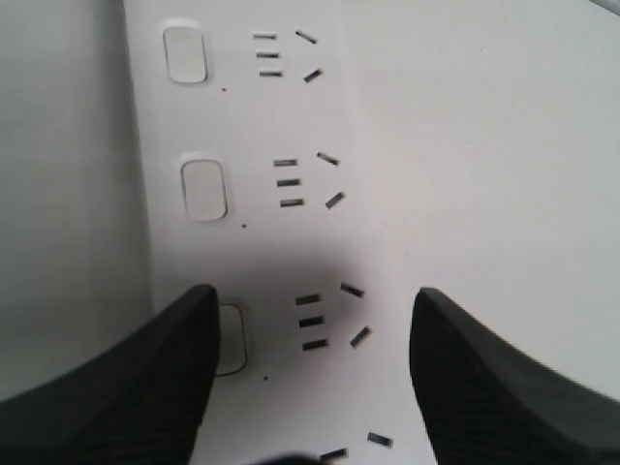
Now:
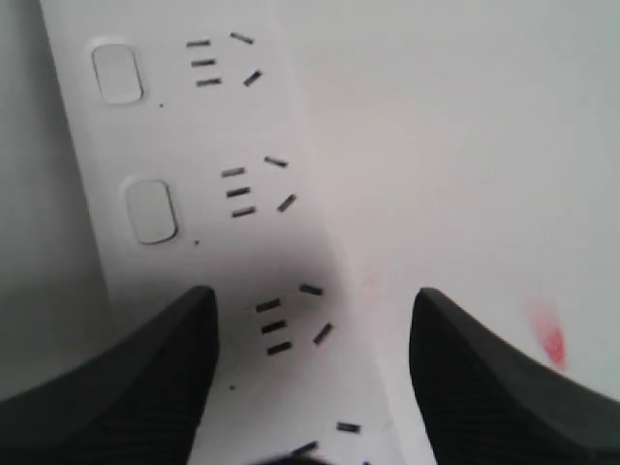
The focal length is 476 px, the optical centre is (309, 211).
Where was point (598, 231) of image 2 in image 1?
out of view
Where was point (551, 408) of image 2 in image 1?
on the gripper
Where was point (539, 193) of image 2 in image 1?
[601, 314]
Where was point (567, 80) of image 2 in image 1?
out of view
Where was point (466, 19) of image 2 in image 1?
[544, 124]
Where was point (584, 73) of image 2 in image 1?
out of view
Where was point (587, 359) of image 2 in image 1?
out of view
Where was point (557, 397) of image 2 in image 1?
on the gripper
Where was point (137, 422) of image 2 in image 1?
on the gripper
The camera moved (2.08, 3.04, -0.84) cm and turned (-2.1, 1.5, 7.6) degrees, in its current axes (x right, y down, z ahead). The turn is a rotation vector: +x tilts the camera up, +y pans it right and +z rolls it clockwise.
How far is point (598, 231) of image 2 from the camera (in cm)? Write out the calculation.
Same point in image 1: out of view, so can't triangulate
Estimated depth ≈ 24.3 cm
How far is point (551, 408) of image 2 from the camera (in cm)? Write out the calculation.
Same point in image 1: it moves with the camera, so can't triangulate
Estimated depth ≈ 6.6 cm
